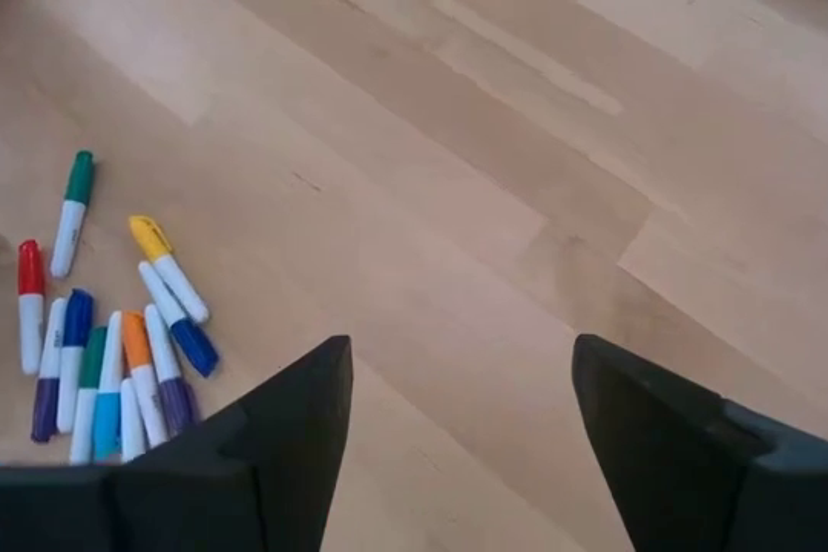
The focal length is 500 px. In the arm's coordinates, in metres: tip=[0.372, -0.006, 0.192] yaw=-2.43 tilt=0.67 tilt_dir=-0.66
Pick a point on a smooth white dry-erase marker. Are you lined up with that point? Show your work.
Smooth white dry-erase marker: pixel (82, 174)
Going straight down, the gripper lands at: (497, 401)
Offset right in the picture ~ -0.273 m
Offset up in the picture ~ 0.149 m
Picture right, in the arm's axes = (cos(yaw), sin(yaw)) = (cos(-2.43), sin(-2.43)) = (-0.757, -0.653)
Picture up, in the arm's axes = (-sin(yaw), cos(yaw)) = (0.653, -0.757)
Move = offset right * picture right + offset up * picture up = -0.273 * (-0.757, -0.653) + 0.149 * (0.653, -0.757) = (0.304, 0.065) m
Target = tip + move = (0.372, -0.006) + (0.304, 0.065) = (0.676, 0.059) m
Length of the move = sqrt(0.304**2 + 0.065**2) = 0.311 m
Lined up (within 0.02 m)? 0.311 >= 0.02, so no
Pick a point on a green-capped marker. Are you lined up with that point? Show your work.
Green-capped marker: pixel (98, 335)
Going straight down, the gripper lands at: (497, 401)
Offset right in the picture ~ -0.245 m
Offset up in the picture ~ 0.040 m
Picture right, in the arm's axes = (cos(yaw), sin(yaw)) = (cos(-2.43), sin(-2.43)) = (-0.757, -0.653)
Picture up, in the arm's axes = (-sin(yaw), cos(yaw)) = (0.653, -0.757)
Move = offset right * picture right + offset up * picture up = -0.245 * (-0.757, -0.653) + 0.040 * (0.653, -0.757) = (0.212, 0.130) m
Target = tip + move = (0.372, -0.006) + (0.212, 0.130) = (0.584, 0.124) m
Length of the move = sqrt(0.212**2 + 0.130**2) = 0.249 m
Lined up (within 0.02 m)? 0.249 >= 0.02, so no
